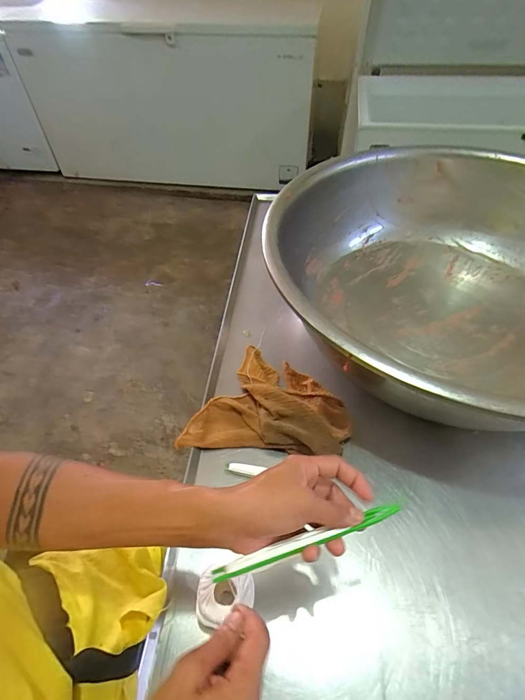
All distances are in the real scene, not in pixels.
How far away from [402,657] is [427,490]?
0.741ft

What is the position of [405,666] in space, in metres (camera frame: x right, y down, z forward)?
(0.177, 0.391, 0.456)

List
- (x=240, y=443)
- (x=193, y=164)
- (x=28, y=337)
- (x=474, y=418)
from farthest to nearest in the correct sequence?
(x=28, y=337) > (x=193, y=164) > (x=240, y=443) > (x=474, y=418)

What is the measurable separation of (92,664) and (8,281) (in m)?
2.302

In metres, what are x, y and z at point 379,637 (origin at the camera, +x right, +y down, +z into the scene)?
(0.152, 0.373, 0.478)

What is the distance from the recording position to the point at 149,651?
0.465 metres

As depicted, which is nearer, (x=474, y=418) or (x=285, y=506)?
(x=285, y=506)

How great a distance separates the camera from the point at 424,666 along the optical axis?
0.454 m

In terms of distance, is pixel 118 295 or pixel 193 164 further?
pixel 118 295

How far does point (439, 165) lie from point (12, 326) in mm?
2180

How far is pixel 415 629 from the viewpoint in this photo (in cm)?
47.8

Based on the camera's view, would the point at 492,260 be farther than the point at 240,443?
Yes

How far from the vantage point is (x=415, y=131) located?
5.207ft

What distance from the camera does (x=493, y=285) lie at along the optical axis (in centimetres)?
91.3

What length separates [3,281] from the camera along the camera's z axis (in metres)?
2.141

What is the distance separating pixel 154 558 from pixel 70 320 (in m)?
1.856

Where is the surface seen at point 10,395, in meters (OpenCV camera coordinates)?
(-1.102, 0.200, 1.628)

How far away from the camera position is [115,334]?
2042 millimetres

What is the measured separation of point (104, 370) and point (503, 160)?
170.3 cm

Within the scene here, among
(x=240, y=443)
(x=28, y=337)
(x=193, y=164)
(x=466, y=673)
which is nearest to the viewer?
(x=466, y=673)

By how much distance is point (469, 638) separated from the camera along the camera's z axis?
0.468 meters

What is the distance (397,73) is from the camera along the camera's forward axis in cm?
195.7

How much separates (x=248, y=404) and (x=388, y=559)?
0.331 metres
